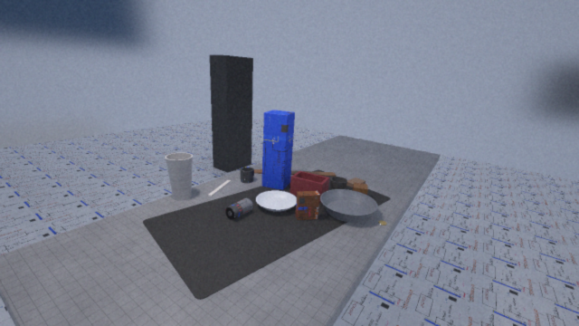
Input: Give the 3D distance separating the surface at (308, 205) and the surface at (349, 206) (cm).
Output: 14.4
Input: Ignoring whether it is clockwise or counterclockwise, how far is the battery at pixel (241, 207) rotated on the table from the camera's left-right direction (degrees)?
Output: 55
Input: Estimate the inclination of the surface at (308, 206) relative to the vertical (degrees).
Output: 0
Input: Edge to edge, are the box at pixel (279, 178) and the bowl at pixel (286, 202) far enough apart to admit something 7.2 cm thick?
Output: No
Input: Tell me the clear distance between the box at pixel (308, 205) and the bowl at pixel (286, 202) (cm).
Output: 1.2
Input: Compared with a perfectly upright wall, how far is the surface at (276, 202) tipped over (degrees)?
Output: 87
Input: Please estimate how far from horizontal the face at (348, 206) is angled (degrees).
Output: 0
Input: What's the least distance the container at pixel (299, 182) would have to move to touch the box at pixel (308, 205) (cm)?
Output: 7.0
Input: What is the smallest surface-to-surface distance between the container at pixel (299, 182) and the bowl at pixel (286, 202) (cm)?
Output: 3.1
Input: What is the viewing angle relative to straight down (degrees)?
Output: 71
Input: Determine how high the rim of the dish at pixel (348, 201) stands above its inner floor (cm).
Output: 2.5
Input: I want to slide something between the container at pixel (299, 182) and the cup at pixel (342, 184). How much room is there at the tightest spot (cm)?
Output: 1.9
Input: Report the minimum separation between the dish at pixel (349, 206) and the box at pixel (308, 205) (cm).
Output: 1.7
